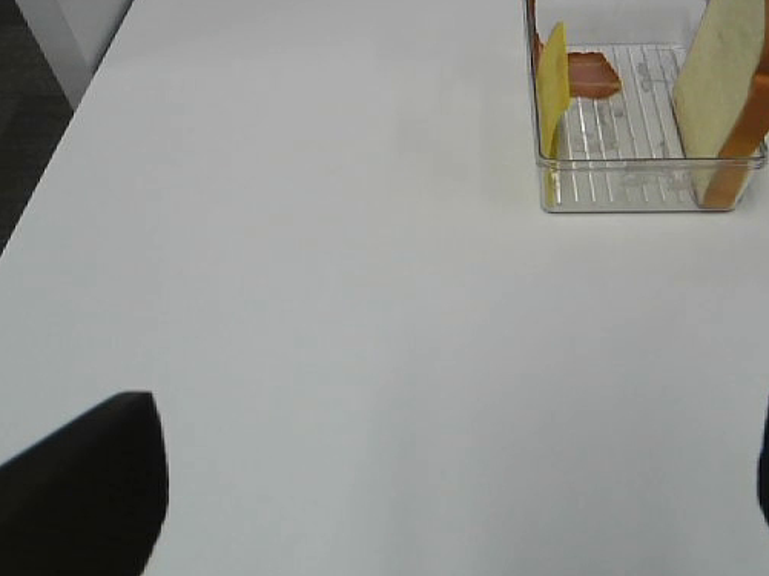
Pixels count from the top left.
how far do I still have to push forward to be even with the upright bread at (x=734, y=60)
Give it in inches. Roughly 13.2 inches ahead of the tips.
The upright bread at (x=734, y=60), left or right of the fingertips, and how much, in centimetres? It's 15.9 centimetres to the right.
